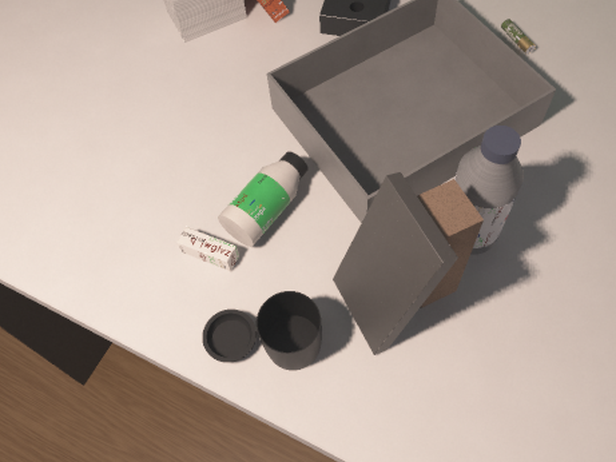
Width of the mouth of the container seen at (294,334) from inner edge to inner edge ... 2.1 in
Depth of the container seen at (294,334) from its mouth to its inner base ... 2.2 in
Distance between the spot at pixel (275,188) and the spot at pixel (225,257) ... 3.3 in
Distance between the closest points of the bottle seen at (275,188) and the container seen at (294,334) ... 3.0 in
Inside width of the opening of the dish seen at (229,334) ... 1.7 in
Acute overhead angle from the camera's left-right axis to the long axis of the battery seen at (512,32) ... 63°
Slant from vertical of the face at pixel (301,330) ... 90°
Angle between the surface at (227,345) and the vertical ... 90°
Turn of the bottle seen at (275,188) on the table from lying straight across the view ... 53°
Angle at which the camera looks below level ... 62°
